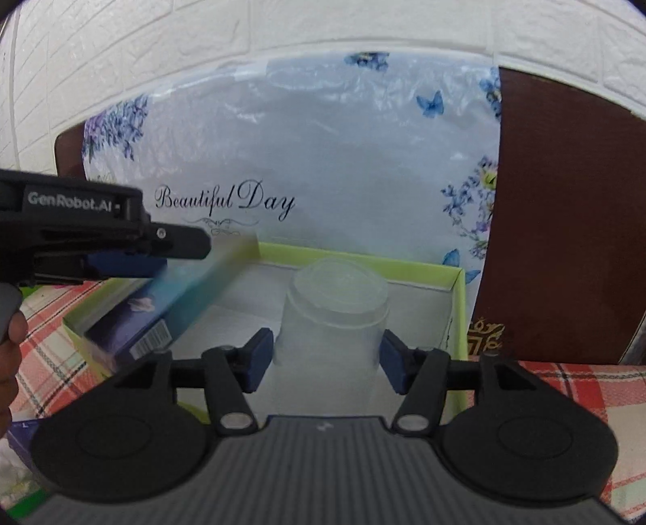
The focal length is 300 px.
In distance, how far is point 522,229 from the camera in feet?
0.626

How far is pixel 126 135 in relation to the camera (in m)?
0.267

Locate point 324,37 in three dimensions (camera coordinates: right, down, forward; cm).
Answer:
(0.1, -18.0, 19.3)

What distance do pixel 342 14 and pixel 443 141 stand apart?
0.434 ft

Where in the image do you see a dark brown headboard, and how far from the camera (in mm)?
(566, 222), 174 mm

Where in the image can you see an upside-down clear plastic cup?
(331, 315)

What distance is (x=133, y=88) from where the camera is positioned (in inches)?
10.45

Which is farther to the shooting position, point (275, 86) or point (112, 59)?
point (112, 59)

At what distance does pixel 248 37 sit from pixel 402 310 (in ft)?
0.906

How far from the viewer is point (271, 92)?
20.5 centimetres

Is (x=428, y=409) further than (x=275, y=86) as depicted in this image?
No

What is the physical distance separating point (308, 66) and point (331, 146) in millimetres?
66

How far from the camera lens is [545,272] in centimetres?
19.6

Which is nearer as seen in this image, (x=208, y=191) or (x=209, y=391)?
(x=209, y=391)

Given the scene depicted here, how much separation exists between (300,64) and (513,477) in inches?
9.75

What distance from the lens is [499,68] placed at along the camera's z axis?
14.9cm

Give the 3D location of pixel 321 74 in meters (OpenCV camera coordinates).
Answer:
(-0.001, -0.137, 0.189)

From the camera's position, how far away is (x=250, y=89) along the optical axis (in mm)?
209

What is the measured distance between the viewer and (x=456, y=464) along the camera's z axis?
4.1 centimetres
